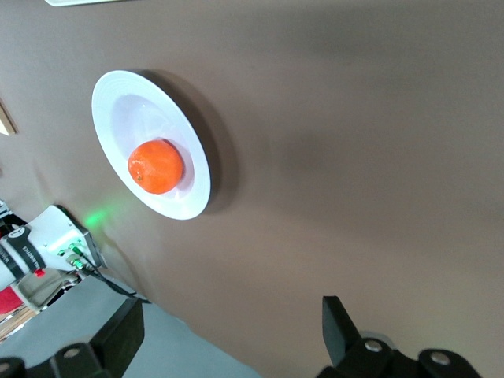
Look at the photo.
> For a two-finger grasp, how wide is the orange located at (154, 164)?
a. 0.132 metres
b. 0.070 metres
b
